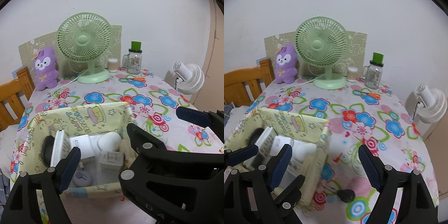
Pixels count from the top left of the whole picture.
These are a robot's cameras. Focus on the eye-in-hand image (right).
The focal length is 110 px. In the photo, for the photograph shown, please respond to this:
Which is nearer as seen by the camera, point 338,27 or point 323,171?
point 323,171

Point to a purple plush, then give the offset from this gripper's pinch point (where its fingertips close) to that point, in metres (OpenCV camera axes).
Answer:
(285, 63), offset (-0.238, -0.295, 0.333)

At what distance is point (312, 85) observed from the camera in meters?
0.509

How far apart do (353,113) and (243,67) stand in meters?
0.804

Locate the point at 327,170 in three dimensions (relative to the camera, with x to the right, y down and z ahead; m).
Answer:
(-0.016, 0.130, 0.211)

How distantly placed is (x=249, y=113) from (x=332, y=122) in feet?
0.772

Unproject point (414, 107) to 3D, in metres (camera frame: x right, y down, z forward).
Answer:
(0.717, -0.053, 0.771)

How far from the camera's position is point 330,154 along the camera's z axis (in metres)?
0.242

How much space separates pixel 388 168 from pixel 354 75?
1.750ft

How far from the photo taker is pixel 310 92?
1.503 feet

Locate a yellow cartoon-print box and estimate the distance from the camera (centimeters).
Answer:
(291, 120), 20.9 centimeters

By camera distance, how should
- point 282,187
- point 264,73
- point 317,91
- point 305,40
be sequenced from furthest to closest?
point 264,73, point 317,91, point 305,40, point 282,187

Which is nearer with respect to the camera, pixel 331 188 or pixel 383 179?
pixel 383 179

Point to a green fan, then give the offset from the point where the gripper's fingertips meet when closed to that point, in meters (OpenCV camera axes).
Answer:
[320,46], offset (-0.035, -0.275, 0.196)

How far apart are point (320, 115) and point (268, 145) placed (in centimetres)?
19.2

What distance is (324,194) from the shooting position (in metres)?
0.167

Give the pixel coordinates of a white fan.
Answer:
(432, 105)

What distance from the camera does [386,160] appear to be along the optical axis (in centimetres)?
23.5

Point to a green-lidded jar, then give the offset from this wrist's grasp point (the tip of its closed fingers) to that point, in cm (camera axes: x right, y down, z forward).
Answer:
(375, 74), offset (20.6, -22.8, 34.6)

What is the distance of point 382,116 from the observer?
0.365 meters

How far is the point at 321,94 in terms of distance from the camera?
1.456ft

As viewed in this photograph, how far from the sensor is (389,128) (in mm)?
320
